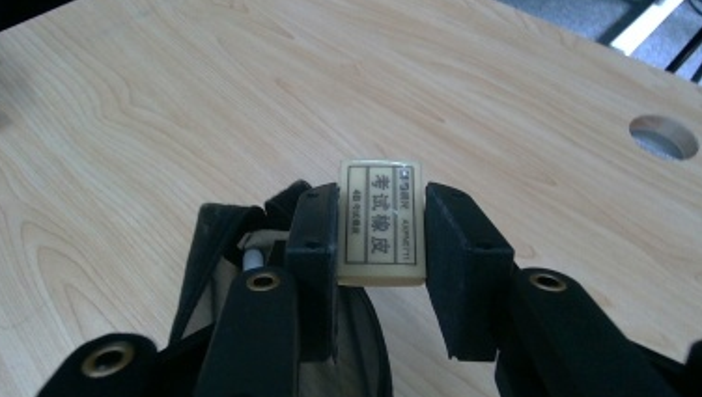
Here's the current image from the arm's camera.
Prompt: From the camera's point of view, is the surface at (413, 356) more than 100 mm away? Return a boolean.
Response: True

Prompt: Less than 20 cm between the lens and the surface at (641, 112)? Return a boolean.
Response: False

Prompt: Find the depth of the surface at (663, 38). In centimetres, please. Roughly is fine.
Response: Close to 140 cm.

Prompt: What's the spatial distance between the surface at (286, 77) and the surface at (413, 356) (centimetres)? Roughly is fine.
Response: Close to 26 cm.

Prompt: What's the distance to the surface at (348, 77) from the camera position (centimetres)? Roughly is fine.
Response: Somewhere near 37 cm.

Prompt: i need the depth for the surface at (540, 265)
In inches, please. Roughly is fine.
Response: 10 in or so.

